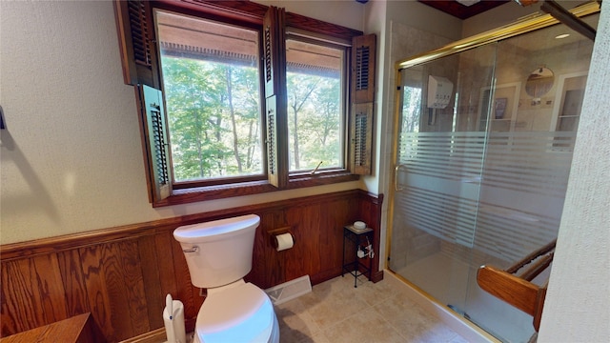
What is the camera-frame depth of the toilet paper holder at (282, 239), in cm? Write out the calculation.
Opposite edges: (270, 242), (294, 236)
True size across the line of sight ≈ 18.8 cm
Size in the image = √((294 - 270)² + (242 - 236)²) = 25 px
Focal length ≈ 240 px
Distance = focal length · true size / size in the image = 240 · 18.8 / 25 = 180.5 cm
